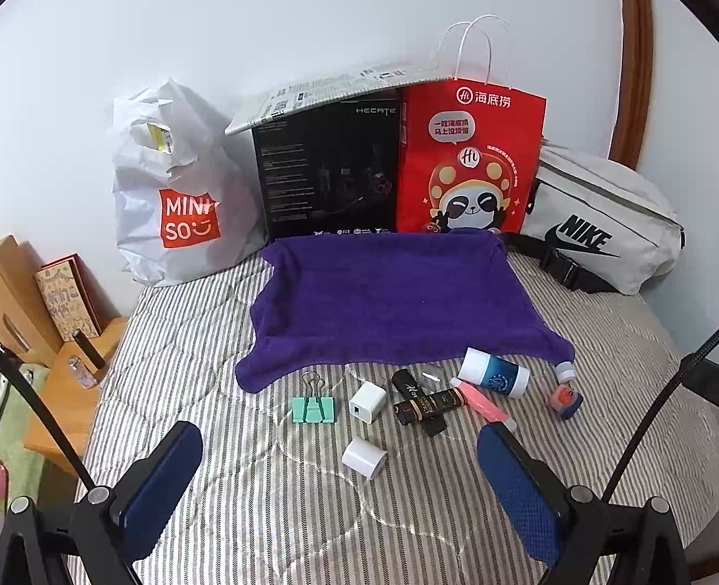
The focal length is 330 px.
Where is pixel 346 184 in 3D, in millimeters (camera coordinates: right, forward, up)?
(-18, 484, 166)

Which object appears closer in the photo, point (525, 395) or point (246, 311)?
point (525, 395)

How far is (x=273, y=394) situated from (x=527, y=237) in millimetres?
491

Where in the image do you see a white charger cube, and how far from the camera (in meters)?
(368, 402), 0.297 meters

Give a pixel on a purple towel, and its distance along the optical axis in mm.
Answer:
[389,301], 434 mm

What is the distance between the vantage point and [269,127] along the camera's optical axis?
1.331 ft

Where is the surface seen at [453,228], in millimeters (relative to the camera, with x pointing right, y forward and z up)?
(156, 525, 108)

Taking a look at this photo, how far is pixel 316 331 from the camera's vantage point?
0.392 m

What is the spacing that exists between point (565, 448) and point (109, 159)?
0.840 meters

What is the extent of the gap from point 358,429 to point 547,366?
0.246m

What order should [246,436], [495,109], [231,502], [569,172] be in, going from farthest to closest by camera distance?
1. [569,172]
2. [495,109]
3. [246,436]
4. [231,502]

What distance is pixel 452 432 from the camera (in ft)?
0.972

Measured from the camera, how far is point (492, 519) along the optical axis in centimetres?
22.4

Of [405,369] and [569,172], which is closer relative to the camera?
[405,369]

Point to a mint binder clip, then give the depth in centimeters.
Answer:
(313, 406), 31.5 centimeters

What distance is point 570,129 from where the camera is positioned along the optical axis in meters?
0.534

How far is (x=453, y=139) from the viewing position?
439 millimetres

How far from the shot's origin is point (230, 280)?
48.1 centimetres

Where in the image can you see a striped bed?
[293, 520]

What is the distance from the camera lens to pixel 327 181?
18.75 inches

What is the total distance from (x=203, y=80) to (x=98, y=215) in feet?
1.181
